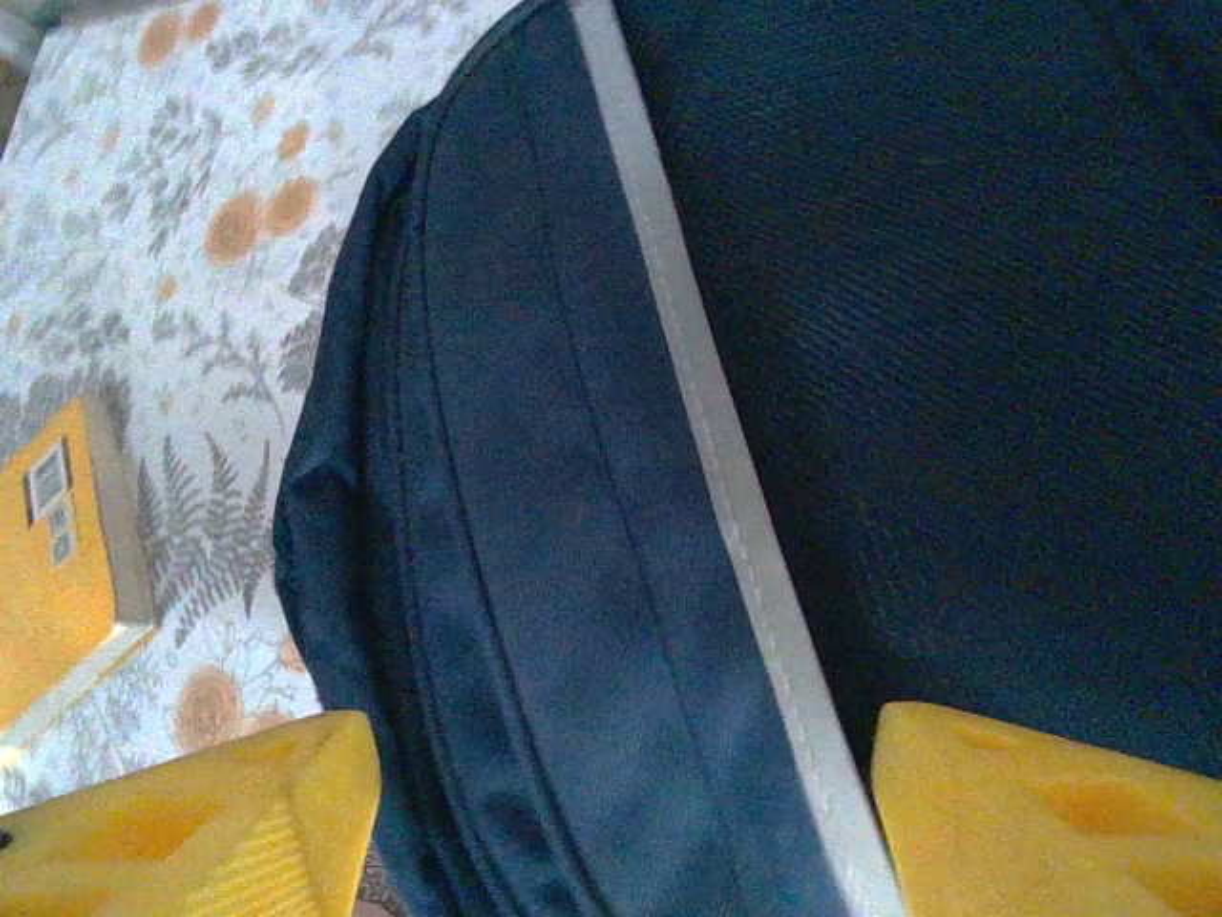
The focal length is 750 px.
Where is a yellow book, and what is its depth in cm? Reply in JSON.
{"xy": [73, 572], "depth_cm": 34.8}
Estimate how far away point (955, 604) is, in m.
0.119
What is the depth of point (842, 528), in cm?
12.8
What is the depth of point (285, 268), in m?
0.356
